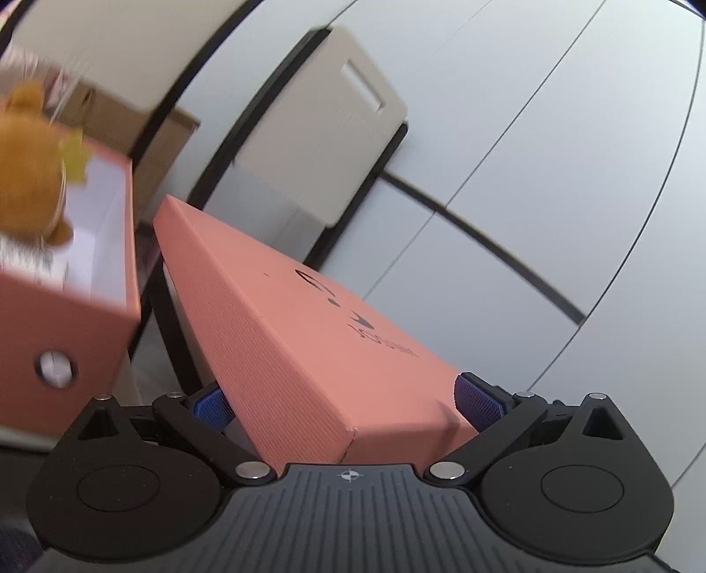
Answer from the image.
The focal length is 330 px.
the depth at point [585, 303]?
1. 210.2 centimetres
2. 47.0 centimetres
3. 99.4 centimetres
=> 2.
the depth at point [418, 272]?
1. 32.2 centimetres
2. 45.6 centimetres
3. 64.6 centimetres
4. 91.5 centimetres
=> 3.
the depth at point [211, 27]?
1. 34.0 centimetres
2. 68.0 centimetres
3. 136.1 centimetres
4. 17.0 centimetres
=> 1.
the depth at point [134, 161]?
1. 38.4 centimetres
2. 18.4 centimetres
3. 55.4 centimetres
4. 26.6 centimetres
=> 1.
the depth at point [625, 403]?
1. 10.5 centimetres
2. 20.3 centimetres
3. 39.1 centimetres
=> 3.
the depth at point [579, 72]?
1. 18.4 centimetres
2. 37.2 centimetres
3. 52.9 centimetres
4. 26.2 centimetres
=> 3.
